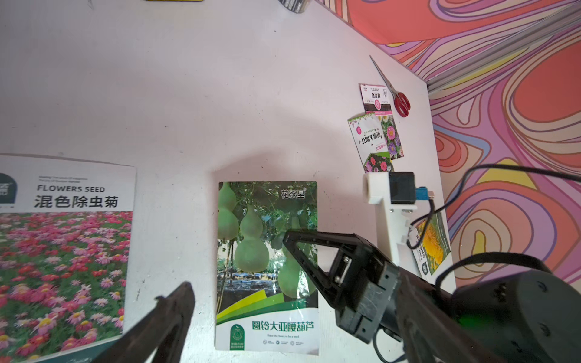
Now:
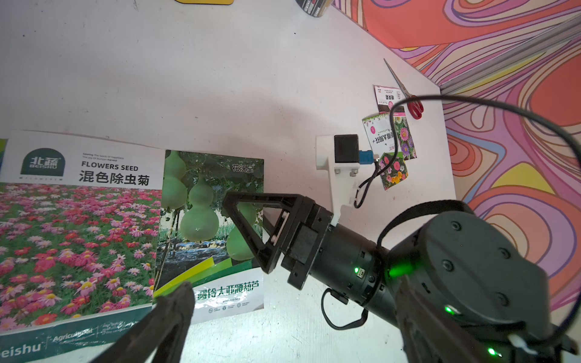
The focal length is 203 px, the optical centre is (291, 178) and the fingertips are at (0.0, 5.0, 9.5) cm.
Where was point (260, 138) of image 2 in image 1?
[240, 146]
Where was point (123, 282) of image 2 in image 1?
[88, 315]
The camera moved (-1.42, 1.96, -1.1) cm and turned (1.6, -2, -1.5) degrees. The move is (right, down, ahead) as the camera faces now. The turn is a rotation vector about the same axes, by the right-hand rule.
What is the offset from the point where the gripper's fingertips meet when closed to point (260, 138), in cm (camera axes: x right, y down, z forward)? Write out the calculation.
Same point in image 1: (240, 146)
Lens distortion: small, but non-square pixels can throw off triangulation
Estimated depth: about 29.0 cm
Right of the camera: about -4.4 cm
Down from the camera: about -5.3 cm
From the fingertips = (right, down, depth) - fingertips = (-4.4, -5.3, 29.0) - (0.0, 5.0, 9.5) = (-4.4, -10.3, 19.5) cm
Would the fingertips close on that exact spot? no
